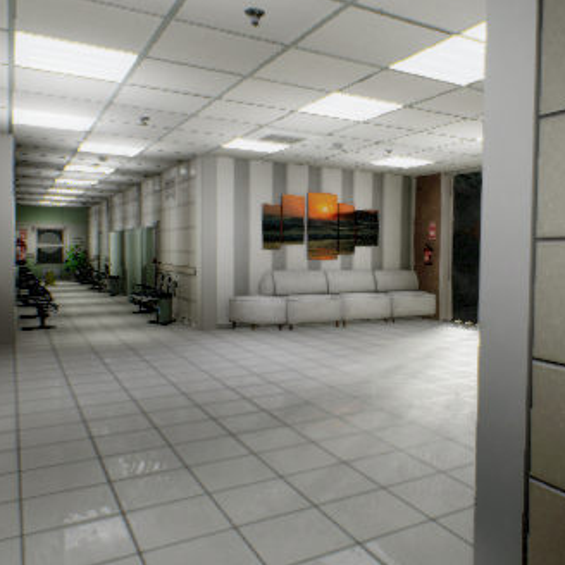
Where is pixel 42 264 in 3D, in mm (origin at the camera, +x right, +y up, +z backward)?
(-10317, 828, -26391)

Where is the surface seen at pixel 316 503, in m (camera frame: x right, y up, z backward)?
(0.23, -1.35, -3.40)

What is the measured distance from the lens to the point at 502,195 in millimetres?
2275

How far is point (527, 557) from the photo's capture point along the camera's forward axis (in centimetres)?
222

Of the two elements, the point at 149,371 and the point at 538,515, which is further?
the point at 149,371

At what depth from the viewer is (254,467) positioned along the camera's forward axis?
4013mm

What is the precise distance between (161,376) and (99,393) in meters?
0.89

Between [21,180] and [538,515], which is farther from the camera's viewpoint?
[21,180]

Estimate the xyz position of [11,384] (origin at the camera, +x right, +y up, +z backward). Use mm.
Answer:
(-2937, -1136, -6717)

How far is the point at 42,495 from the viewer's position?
147 inches

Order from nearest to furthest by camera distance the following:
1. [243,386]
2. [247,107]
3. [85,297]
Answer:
[243,386] < [247,107] < [85,297]

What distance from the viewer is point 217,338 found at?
9809 mm

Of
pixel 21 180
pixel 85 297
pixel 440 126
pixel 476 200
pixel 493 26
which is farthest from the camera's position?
pixel 85 297

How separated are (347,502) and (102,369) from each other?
483 centimetres

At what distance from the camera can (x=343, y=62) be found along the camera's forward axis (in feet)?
16.6

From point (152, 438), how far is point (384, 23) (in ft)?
12.4

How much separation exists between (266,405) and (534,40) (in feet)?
14.0

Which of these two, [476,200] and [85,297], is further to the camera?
[85,297]

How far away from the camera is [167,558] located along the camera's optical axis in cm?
290

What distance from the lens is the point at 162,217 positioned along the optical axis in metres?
13.6

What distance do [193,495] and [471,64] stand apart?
4.26 m

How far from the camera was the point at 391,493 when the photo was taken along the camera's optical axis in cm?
348

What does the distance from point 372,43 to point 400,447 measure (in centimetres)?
333
